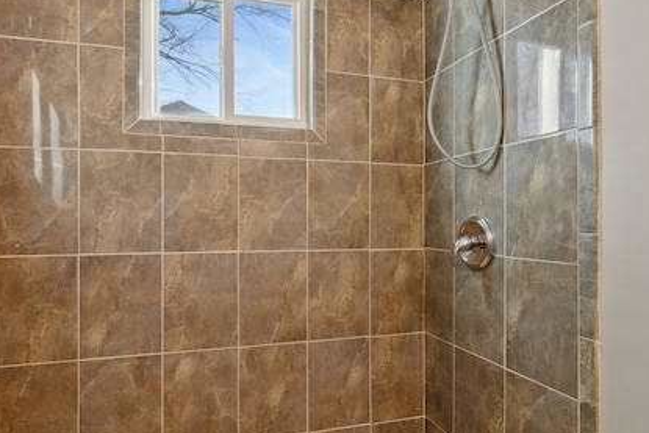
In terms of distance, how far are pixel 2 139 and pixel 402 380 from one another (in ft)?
5.77

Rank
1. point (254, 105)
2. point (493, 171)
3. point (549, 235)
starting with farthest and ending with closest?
point (254, 105) > point (493, 171) > point (549, 235)

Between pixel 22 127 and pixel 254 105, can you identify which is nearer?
pixel 22 127

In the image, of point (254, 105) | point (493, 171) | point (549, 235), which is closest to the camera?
point (549, 235)

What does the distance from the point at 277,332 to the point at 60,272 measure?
2.64 ft

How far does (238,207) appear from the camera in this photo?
66.0 inches

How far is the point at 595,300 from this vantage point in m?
1.10

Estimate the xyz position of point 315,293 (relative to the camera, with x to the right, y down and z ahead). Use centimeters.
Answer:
(-4, 31, 177)

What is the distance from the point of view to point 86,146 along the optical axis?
152cm

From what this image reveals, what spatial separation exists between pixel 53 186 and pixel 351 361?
50.9 inches

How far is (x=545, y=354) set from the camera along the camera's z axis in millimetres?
1256

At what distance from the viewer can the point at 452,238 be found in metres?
1.70

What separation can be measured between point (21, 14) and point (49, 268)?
2.81 ft

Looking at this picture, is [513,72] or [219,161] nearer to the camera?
[513,72]

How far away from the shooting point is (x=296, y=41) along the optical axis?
184 cm

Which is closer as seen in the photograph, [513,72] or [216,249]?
[513,72]

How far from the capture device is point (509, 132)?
141cm

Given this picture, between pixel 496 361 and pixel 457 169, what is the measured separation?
702mm

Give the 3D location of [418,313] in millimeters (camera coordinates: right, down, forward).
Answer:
(405, 423, 1903)

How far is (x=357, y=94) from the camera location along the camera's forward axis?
6.02 feet

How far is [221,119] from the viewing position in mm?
1723

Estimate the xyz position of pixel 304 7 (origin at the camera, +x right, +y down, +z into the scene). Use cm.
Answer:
(-9, -87, 184)

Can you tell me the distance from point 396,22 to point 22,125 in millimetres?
1488
